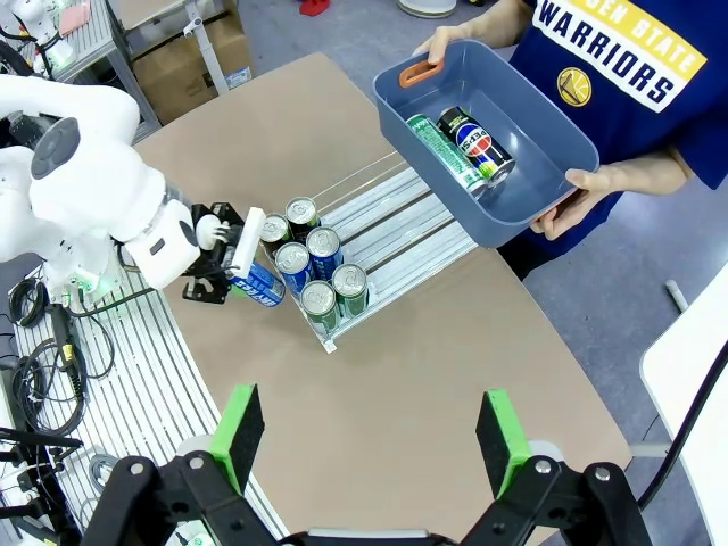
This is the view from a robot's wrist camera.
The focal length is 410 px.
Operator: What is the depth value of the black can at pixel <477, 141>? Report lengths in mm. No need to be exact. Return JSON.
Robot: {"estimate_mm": 514}
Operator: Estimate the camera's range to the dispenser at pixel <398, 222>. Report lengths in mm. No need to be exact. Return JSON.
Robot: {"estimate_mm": 780}
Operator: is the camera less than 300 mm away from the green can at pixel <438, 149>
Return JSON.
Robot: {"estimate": false}
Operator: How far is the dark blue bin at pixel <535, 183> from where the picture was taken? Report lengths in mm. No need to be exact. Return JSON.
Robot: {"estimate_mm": 529}
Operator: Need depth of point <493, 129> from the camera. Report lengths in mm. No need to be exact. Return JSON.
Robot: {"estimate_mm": 564}
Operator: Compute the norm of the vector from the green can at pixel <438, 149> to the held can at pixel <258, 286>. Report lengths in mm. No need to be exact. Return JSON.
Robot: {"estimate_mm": 325}
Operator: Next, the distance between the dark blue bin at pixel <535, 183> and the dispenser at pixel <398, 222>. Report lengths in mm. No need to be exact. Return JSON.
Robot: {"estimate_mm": 306}
